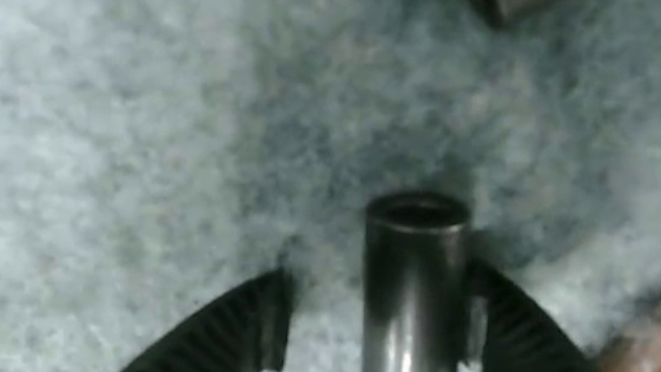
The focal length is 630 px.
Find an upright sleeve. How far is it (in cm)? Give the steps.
Pixel: (417, 300)
Edge pixels: (364, 299), (468, 302)
Size in the image = sqrt((468 - 364)^2 + (302 - 299)^2) = 104 px
Actual size ≈ 1.8 cm
Depth = focal length * actual size / size in the image = 630 * 1.8 / 104 = 10.9 cm
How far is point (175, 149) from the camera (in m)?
0.106
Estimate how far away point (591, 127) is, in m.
0.107
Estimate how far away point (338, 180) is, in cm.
10.9
